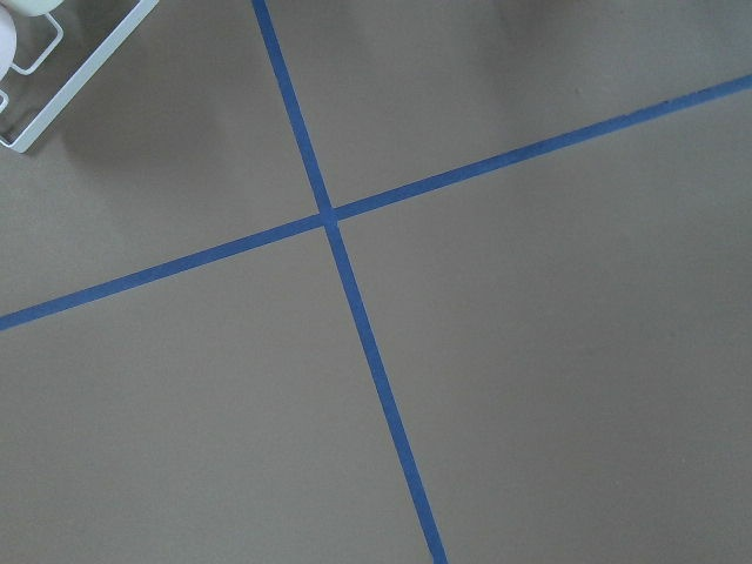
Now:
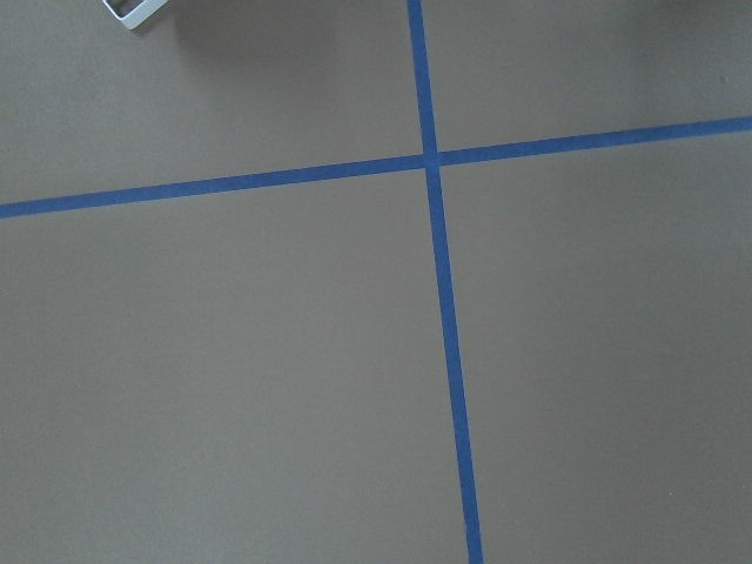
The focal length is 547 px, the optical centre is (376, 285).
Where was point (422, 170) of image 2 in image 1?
[321, 228]
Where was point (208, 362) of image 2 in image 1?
[152, 454]
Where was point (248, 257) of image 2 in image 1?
[172, 344]
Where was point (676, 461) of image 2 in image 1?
[617, 452]
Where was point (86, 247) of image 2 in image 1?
[13, 367]
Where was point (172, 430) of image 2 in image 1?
[129, 530]
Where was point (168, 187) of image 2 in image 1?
[83, 293]
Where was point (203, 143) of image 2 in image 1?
[110, 245]
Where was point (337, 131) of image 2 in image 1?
[235, 207]
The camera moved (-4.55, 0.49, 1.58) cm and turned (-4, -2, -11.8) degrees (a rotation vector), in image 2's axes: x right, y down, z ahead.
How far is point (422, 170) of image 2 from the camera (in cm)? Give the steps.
Match in image 1: (321, 228)
Lens distortion: small
Without the rotation = (321, 228) rotated by (4, 2, 11.8) degrees = (356, 181)
Parallax in x = 356 − 422 = -66 px
Pixels from centre = 356 − 376 = -20 px
Depth = (focal length × move right − pixels from centre × move ahead) / parallax = (547 × (-4.55) − (-20) × 1.58) / (-66) = (-2488.85 − (-31.6)) / (-66) = -2457.25 / (-66) = 37.2 cm
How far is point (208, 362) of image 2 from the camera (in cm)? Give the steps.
Match in image 1: (152, 454)
Lens distortion: small
Without the rotation = (152, 454) rotated by (4, 2, 11.8) degrees = (152, 366)
Parallax in x = 152 − 208 = -56 px
Pixels from centre = 152 − 376 = -224 px
Depth = (focal length × move right − pixels from centre × move ahead) / parallax = (547 × (-4.55) − (-224) × 1.58) / (-56) = (-2488.85 − (-353.92)) / (-56) = -2134.93 / (-56) = 38.1 cm
